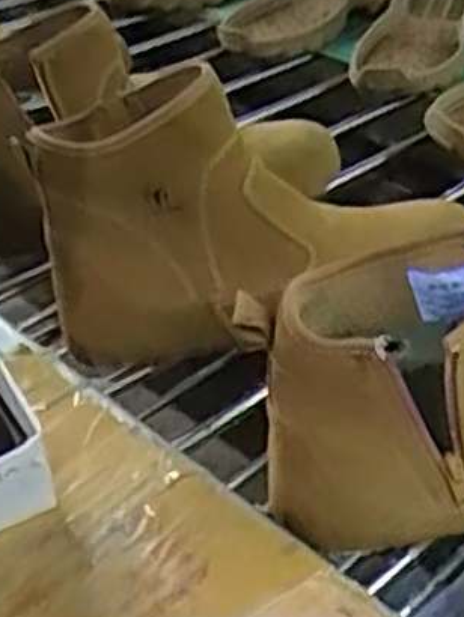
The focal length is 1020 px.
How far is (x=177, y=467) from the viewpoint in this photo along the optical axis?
52.8 centimetres

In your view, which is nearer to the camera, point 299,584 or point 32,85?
point 299,584

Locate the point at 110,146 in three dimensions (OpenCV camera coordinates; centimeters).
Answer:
(-6.9, -9.2, 58.4)

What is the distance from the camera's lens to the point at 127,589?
0.472 m

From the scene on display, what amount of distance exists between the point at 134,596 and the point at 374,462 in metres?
0.123

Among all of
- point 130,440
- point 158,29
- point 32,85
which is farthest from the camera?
point 158,29

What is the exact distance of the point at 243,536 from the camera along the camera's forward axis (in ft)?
1.592

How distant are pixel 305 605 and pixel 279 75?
2.194 ft

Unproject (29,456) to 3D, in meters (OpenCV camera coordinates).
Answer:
(-0.092, 0.068, 0.480)

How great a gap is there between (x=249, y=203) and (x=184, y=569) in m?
0.230

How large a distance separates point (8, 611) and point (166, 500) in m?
0.090

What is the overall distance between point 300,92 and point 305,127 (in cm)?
23.2

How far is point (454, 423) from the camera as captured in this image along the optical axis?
452 millimetres

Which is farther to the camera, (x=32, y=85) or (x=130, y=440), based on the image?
(x=32, y=85)

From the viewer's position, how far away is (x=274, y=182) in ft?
2.058

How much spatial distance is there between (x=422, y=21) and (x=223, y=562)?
734 millimetres

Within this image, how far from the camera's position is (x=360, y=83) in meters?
0.968

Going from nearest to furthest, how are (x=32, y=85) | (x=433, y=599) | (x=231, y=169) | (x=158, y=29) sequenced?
(x=231, y=169), (x=32, y=85), (x=433, y=599), (x=158, y=29)

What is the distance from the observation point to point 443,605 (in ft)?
3.136

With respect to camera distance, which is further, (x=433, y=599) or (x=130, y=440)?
(x=433, y=599)

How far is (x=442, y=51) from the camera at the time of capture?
3.332ft

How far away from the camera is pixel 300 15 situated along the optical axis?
3.575ft

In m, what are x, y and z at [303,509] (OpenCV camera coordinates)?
(0.035, 0.098, 0.498)
